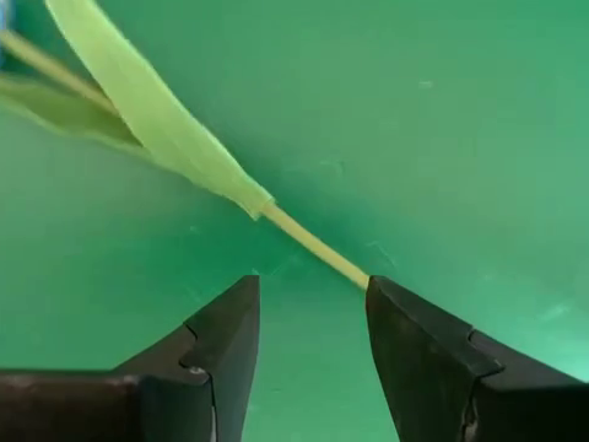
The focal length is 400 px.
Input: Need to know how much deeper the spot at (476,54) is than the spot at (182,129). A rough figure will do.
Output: 22 millimetres
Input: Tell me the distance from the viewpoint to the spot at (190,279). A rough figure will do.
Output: 136 millimetres
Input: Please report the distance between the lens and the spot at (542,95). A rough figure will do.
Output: 155 millimetres
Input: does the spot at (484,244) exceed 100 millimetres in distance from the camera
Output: yes
